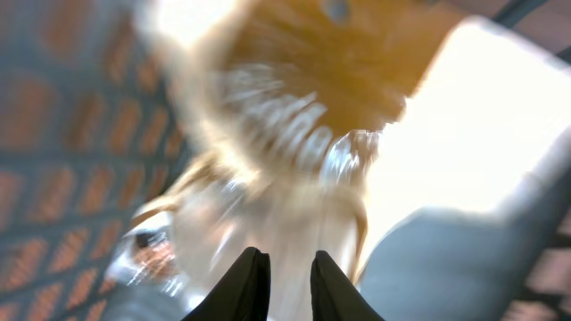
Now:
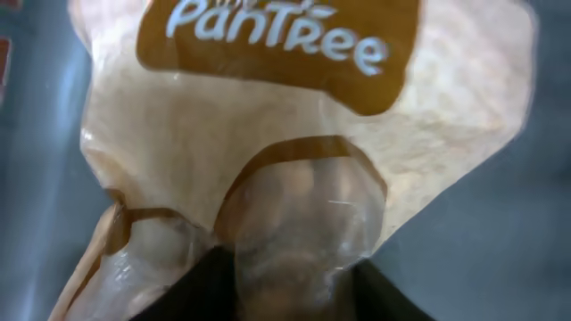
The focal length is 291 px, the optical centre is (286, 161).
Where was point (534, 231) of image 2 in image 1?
[467, 243]
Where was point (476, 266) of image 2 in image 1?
[431, 254]
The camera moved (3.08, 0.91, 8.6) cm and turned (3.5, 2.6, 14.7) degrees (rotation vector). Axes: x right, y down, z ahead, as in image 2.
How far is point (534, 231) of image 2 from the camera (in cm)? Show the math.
Same point in image 1: (467, 243)
Lens distortion: small
Corrected for the turn = (467, 243) rotated by (-3.5, -2.6, -14.7) degrees = (468, 213)
Shift in x = 468 − 534 = -66 px
Pixels from centre = 468 − 286 = 182 px
Depth = (focal length × move right − pixels from centre × move ahead) ÷ shift = (291 × 3.08 − 182 × 8.6) ÷ (-66) = (896.28 − 1565.2) ÷ (-66) = -668.92 ÷ (-66) = 10.1 cm
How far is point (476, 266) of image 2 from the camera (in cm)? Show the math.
Same point in image 1: (431, 254)
Lens distortion: small
Corrected for the turn = (431, 254) rotated by (-3.5, -2.6, -14.7) degrees = (438, 233)
Shift in x = 438 − 476 = -38 px
Pixels from centre = 438 − 286 = 152 px
Depth = (focal length × move right − pixels from centre × move ahead) ÷ shift = (291 × 3.08 − 152 × 8.6) ÷ (-38) = (896.28 − 1307.2) ÷ (-38) = -410.92 ÷ (-38) = 10.8 cm
